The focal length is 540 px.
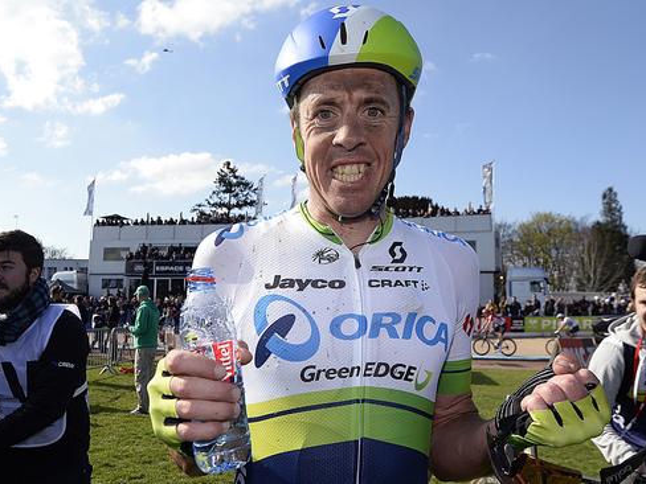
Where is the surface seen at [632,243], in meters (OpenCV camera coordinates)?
(1.29, 0.01, 2.15)

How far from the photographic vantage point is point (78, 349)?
13.6 ft

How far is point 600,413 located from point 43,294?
406cm

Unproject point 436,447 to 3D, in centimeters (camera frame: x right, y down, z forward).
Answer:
(50, 91, 234)

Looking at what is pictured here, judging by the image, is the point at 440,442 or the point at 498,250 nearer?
the point at 440,442

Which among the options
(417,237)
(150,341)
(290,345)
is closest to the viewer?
(290,345)

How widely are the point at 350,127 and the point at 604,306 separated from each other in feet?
121

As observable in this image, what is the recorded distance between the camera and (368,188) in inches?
89.9

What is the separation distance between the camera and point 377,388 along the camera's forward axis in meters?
2.13

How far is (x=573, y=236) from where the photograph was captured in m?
68.2

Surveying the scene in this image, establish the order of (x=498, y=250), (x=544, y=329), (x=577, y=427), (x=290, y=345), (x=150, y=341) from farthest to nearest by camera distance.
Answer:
(x=498, y=250)
(x=544, y=329)
(x=150, y=341)
(x=290, y=345)
(x=577, y=427)

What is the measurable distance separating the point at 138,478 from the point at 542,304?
1350 inches

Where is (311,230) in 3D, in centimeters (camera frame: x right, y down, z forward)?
(-5, -5, 240)

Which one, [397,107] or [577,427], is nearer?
[577,427]

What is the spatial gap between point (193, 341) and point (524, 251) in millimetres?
74075

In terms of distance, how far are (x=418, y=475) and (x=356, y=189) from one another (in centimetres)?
121

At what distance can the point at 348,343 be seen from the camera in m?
2.14

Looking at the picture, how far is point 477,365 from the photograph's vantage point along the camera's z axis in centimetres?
1978

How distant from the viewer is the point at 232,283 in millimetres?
2248

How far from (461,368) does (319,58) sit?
1.49m

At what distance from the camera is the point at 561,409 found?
1.64 metres

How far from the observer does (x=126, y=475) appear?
25.7ft

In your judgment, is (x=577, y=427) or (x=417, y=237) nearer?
(x=577, y=427)
